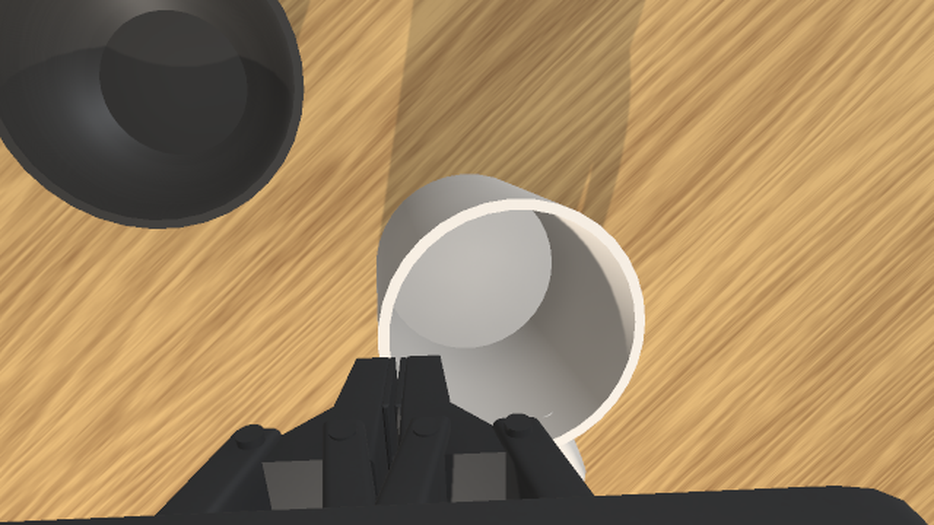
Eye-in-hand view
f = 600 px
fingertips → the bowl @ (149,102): 16 cm
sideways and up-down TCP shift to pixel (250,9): left by 6 cm, up by 7 cm
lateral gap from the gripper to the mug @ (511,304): right by 4 cm
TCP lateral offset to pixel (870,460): right by 22 cm
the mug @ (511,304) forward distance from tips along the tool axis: 12 cm
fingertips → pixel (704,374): 20 cm
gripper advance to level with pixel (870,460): 13 cm
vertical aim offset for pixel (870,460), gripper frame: down by 14 cm
